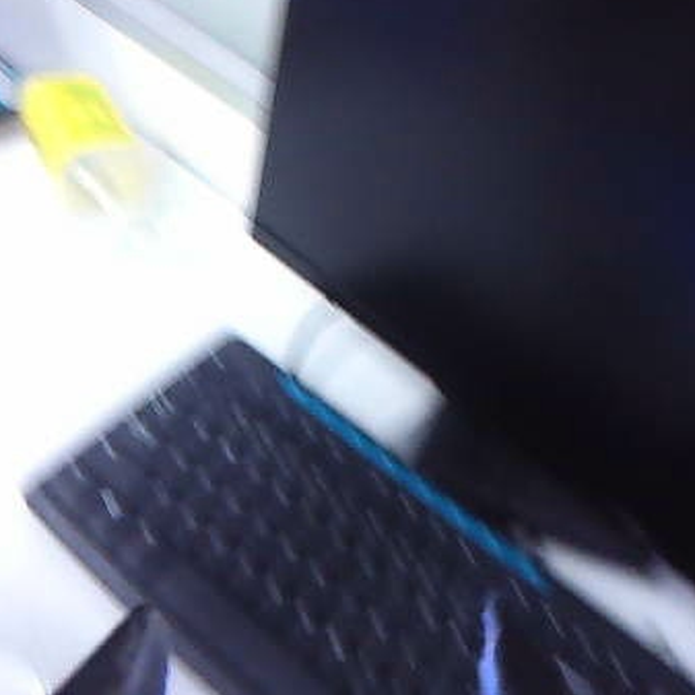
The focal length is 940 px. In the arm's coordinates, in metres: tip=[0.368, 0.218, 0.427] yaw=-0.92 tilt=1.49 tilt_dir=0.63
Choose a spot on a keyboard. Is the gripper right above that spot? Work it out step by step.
Keyboard: pixel (318, 580)
Where the gripper would land: below the picture
Offset right in the picture ≈ 0.029 m
Offset up in the picture ≈ 0.215 m
Picture right, in the arm's axes = (cos(yaw), sin(yaw)) = (cos(-0.92), sin(-0.92)) = (0.606, -0.796)
Picture up, in the arm's axes = (-sin(yaw), cos(yaw)) = (0.796, 0.606)
Move = offset right * picture right + offset up * picture up = 0.029 * (0.606, -0.796) + 0.215 * (0.796, 0.606) = (0.189, 0.107) m
Target = tip + move = (0.368, 0.218) + (0.189, 0.107) = (0.557, 0.325) m
Distance to move = sqrt(0.189^2 + 0.107^2) = 0.217 m
Lined up (within 0.02 m)? 0.217 >= 0.02, so no
